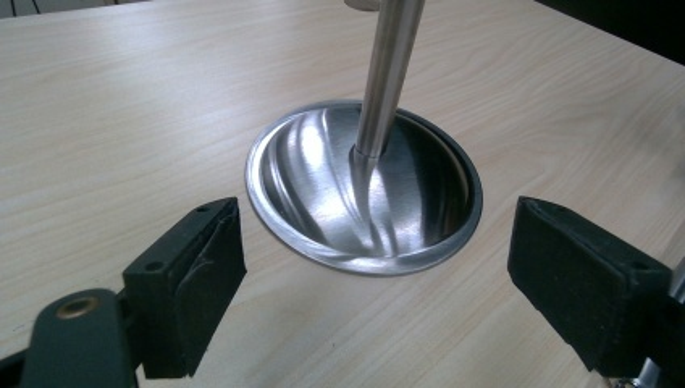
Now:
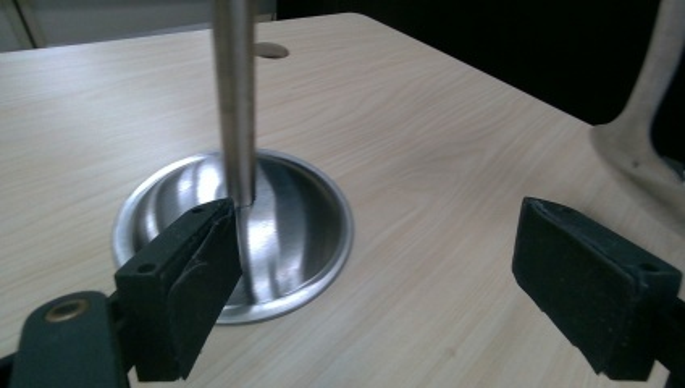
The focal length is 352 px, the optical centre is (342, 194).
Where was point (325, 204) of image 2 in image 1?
[449, 161]
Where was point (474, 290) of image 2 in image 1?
hidden
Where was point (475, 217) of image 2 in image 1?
[613, 185]
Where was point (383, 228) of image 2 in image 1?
[512, 191]
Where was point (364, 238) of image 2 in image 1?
[493, 199]
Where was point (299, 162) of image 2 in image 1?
[415, 117]
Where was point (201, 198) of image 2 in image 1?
[322, 148]
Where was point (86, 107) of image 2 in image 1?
[198, 58]
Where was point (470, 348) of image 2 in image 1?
hidden
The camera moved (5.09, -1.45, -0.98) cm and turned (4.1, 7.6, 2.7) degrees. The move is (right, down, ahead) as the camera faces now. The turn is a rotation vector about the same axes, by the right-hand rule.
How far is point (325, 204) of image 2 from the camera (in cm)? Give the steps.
Same point in image 1: (449, 161)
Lens distortion: small
Without the rotation = (449, 161) rotated by (-4.1, -7.6, -2.7) degrees = (398, 183)
Disparity in x = 398 − 325 = 73 px
Pixels from centre = 398 − 342 = 56 px
Depth = (focal length × move right − pixels from centre × move ahead) ÷ disparity = (352 × 5.09 − 56 × (-0.98)) ÷ 73 = (1791.68 − (-54.88)) ÷ 73 = 1846.56 ÷ 73 = 25.3 cm
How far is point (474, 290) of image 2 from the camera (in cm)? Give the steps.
Same point in image 1: hidden, so can't triangulate
Depth ≈ 22.7 cm
